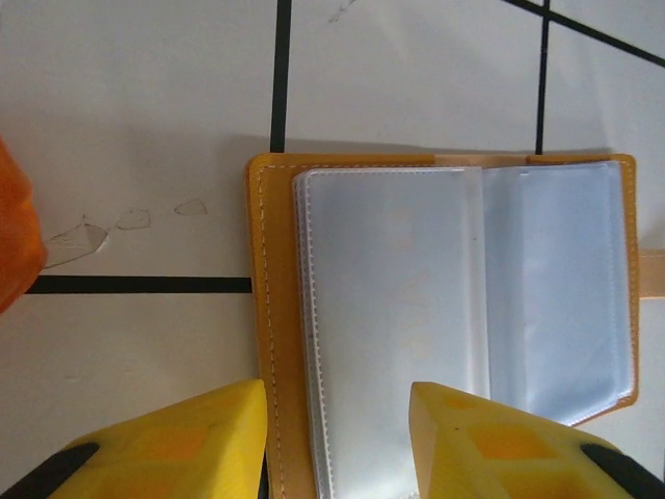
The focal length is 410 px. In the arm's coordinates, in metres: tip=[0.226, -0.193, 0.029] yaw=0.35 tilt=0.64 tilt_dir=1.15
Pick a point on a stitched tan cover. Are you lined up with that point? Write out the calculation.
Stitched tan cover: at (271, 172)
Where the gripper would land if lowered straight down: (310, 382)
Offset right in the picture ≈ -0.009 m
Offset up in the picture ≈ 0.053 m
Picture right, in the arm's axes = (cos(yaw), sin(yaw)) = (cos(0.35), sin(0.35)) = (0.939, 0.343)
Picture up, in the arm's axes = (-sin(yaw), cos(yaw)) = (-0.343, 0.939)
Move = offset right * picture right + offset up * picture up = -0.009 * (0.939, 0.343) + 0.053 * (-0.343, 0.939) = (-0.027, 0.047) m
Target = tip + move = (0.226, -0.193) + (-0.027, 0.047) = (0.199, -0.146) m
Distance to move = sqrt((-0.027)^2 + 0.047^2) = 0.054 m
Lined up (within 0.02 m)? 0.054 >= 0.02, so no
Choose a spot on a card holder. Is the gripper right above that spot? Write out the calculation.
Card holder: at (460, 278)
Where the gripper would land if lowered straight down: (310, 382)
Offset right in the picture ≈ 0.049 m
Offset up in the picture ≈ 0.025 m
Picture right, in the arm's axes = (cos(yaw), sin(yaw)) = (cos(0.35), sin(0.35)) = (0.939, 0.343)
Picture up, in the arm's axes = (-sin(yaw), cos(yaw)) = (-0.343, 0.939)
Move = offset right * picture right + offset up * picture up = 0.049 * (0.939, 0.343) + 0.025 * (-0.343, 0.939) = (0.037, 0.040) m
Target = tip + move = (0.226, -0.193) + (0.037, 0.040) = (0.263, -0.153) m
Distance to move = sqrt(0.037^2 + 0.040^2) = 0.054 m
Lined up (within 0.02 m)? 0.054 >= 0.02, so no
